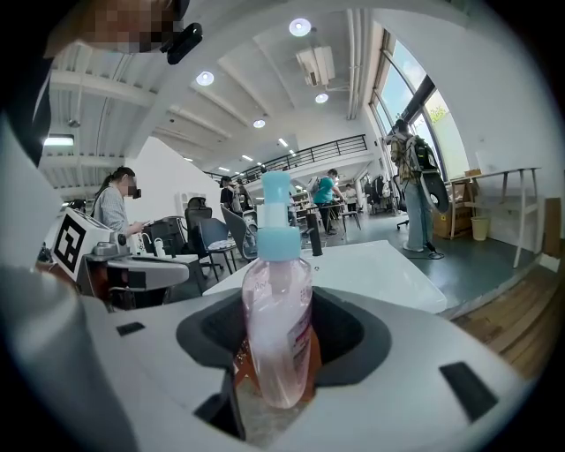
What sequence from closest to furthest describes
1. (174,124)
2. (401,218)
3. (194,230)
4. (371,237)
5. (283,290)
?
(283,290), (194,230), (371,237), (401,218), (174,124)

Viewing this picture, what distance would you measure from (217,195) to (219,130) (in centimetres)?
384.3

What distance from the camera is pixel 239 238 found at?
819 millimetres

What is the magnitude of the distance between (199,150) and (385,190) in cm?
924.7

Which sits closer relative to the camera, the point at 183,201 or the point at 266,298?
the point at 266,298

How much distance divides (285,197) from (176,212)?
4088 millimetres

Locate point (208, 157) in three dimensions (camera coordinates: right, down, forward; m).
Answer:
(-4.557, -4.097, 7.145)

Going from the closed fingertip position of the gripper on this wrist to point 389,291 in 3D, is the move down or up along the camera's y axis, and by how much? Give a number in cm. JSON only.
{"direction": "down", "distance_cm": 9.2}

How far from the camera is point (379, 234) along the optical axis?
2.098 m

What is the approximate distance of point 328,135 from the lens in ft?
17.035

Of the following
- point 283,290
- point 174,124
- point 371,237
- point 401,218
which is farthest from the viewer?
point 174,124

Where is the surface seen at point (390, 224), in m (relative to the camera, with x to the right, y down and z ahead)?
(2.423, 0.020, 2.512)

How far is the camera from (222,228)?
1777mm

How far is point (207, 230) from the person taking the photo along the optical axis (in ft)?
5.072

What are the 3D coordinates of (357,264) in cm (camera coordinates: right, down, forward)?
(24.0, 13.0, 38.2)

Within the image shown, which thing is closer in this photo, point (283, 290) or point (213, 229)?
point (283, 290)

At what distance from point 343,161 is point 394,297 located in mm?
6081

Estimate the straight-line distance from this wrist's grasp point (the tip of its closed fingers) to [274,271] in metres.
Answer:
0.046

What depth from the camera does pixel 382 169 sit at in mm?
3912

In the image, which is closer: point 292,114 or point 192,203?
point 192,203

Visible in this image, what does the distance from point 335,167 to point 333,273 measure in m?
5.933

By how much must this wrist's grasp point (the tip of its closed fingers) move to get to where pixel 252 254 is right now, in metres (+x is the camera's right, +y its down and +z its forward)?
(-0.199, 0.156, 0.770)

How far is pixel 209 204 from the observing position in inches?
160.79

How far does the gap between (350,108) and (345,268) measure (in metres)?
6.542

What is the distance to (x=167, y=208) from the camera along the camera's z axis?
2.768 m

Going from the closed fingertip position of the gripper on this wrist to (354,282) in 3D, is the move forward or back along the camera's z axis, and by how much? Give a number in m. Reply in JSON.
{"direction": "forward", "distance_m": 0.196}

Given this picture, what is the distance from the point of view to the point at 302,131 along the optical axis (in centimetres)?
549.0
